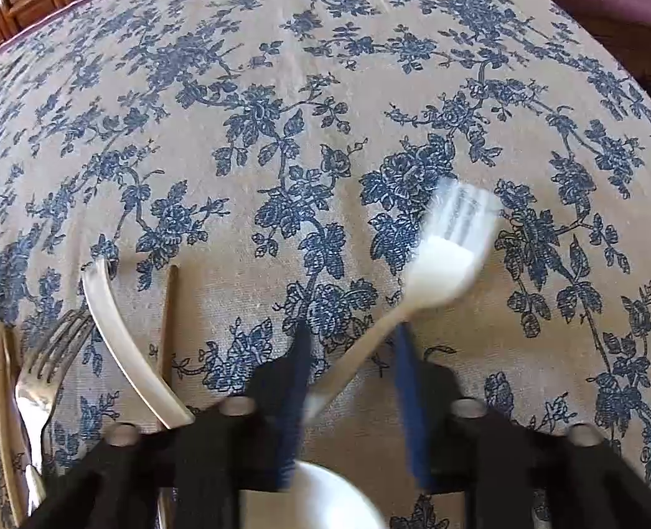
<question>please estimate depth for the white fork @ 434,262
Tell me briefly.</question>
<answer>Depth: 5.5 in.</answer>
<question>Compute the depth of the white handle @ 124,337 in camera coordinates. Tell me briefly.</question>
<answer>Maybe 4.7 in.</answer>
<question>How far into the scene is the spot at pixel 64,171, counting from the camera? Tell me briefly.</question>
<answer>Looks like 7.8 in.</answer>
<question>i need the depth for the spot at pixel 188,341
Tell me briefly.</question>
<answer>Around 5.5 in.</answer>
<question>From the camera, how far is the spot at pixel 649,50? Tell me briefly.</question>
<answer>Maybe 20.1 in.</answer>
